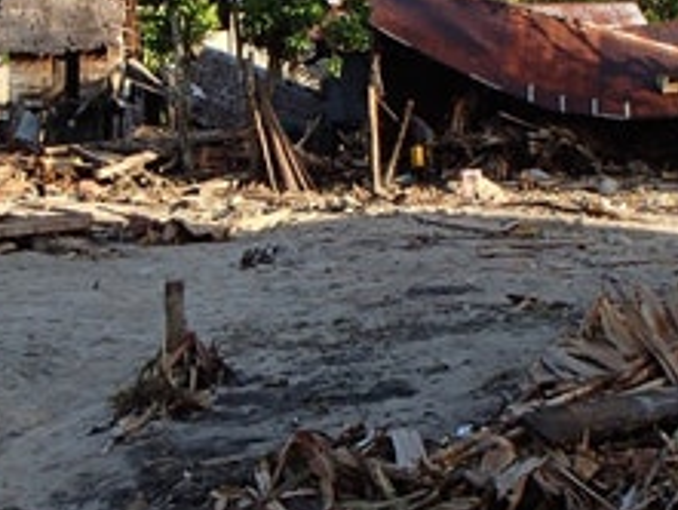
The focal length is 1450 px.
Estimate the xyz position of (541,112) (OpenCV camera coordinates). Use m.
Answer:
(3.37, -2.38, 24.15)

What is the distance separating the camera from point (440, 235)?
16.8 metres

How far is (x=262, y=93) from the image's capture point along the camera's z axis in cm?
2289

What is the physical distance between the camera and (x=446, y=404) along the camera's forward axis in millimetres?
8479

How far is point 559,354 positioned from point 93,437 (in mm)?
3027

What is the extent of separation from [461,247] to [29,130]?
19340 mm

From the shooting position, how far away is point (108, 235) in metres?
19.0

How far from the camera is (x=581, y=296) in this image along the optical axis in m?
12.1

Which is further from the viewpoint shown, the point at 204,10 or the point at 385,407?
the point at 204,10

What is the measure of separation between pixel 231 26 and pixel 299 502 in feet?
57.2

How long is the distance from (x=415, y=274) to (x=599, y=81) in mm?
10875

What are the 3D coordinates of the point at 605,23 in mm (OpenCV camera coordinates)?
(5487, -4767, 29669)

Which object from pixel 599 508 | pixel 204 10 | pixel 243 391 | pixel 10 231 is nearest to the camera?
pixel 599 508

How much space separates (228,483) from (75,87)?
3061cm

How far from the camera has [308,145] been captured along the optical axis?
26390 mm

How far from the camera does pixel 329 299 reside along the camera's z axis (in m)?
13.3

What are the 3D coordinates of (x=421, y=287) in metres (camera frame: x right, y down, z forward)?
(0.75, 0.28, 13.19)

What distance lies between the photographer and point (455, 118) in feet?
78.7

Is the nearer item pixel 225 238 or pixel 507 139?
pixel 225 238

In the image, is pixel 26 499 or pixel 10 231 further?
pixel 10 231

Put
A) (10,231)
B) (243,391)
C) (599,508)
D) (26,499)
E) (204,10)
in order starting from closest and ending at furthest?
(599,508), (26,499), (243,391), (10,231), (204,10)

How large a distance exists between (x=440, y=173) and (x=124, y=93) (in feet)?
46.0

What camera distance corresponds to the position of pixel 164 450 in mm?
8416
